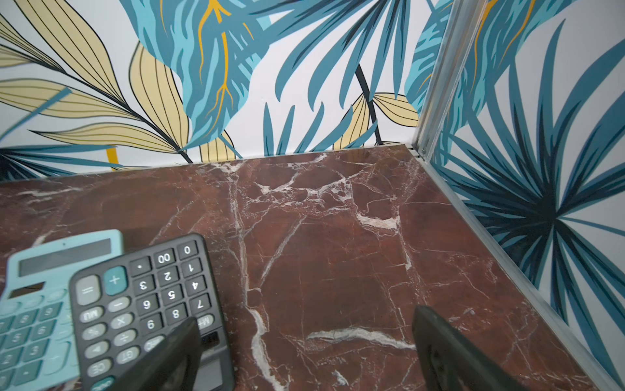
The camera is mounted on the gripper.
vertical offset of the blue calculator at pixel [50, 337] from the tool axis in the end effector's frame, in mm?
136 millimetres down
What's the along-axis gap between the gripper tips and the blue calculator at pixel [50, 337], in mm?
73 millimetres
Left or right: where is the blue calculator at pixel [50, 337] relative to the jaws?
left
